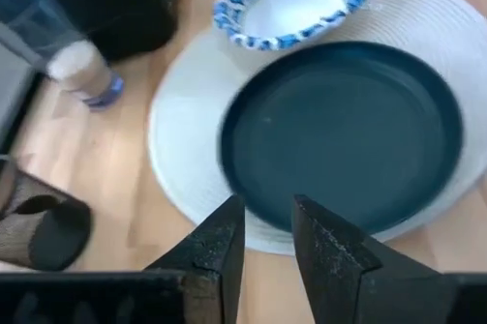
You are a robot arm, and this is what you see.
(1) how far left-right is the blue-and-white bowl at (274, 10) relative to the hand
1. right 34 mm
2. left 34 mm
Solution: 1
(2) How far ahead of your fingertips is the blue-and-white bowl at (274, 10), counting only the way the gripper faces?
1. 709 mm
2. 354 mm
Solution: 2
(3) Find how much the blue-and-white bowl at (274, 10) is above or below the end effector axis, per the wrist camera.
1. up 92 mm
2. down 92 mm
Solution: 1
